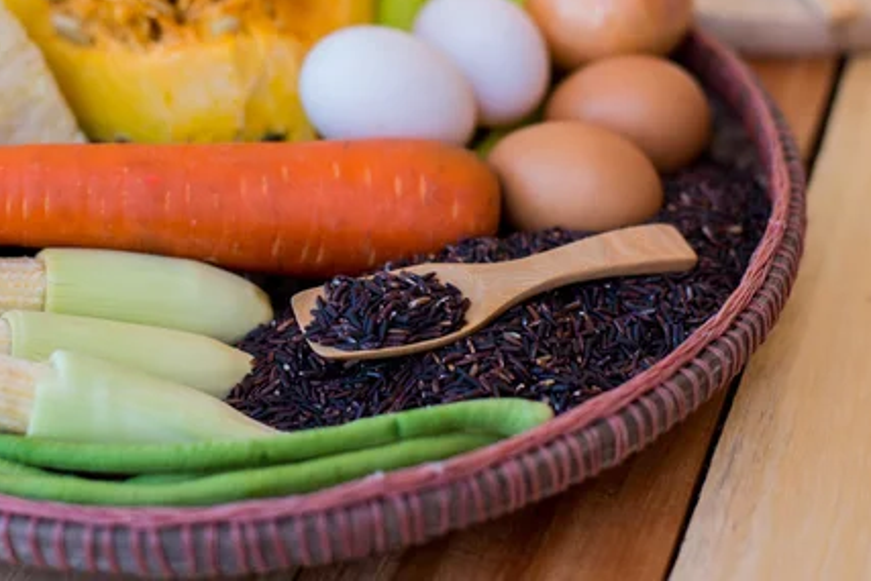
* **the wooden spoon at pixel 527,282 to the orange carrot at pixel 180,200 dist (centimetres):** 11.2
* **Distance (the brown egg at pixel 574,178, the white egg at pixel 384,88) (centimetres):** 6.9
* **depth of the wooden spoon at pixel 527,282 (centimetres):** 56.5
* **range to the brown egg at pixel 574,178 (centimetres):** 61.5
